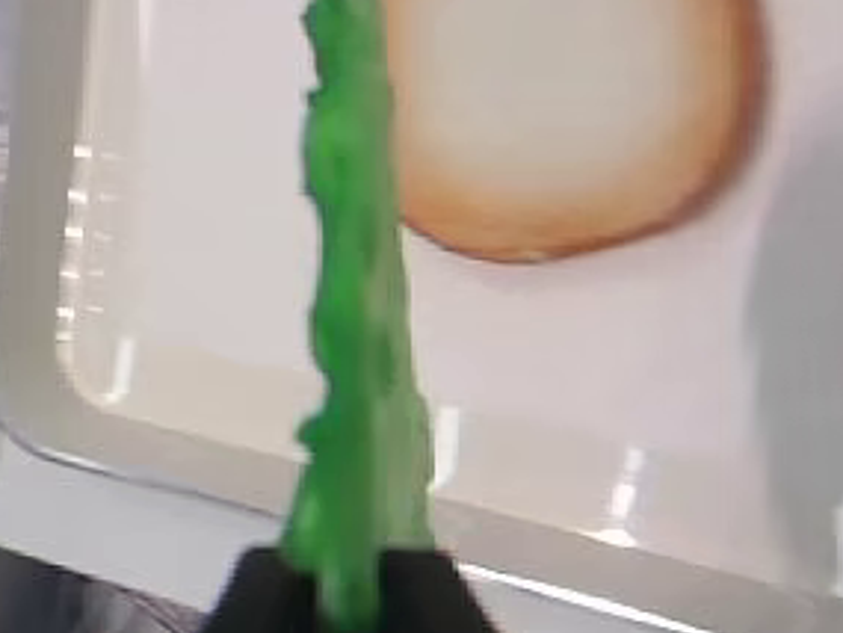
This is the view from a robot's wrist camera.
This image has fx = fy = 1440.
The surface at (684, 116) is 1.8 centimetres above the table.
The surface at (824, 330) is 0.0 centimetres above the table.
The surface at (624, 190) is 1.7 centimetres above the table.
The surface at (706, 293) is 0.0 centimetres above the table.
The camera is 33.1 centimetres above the table.
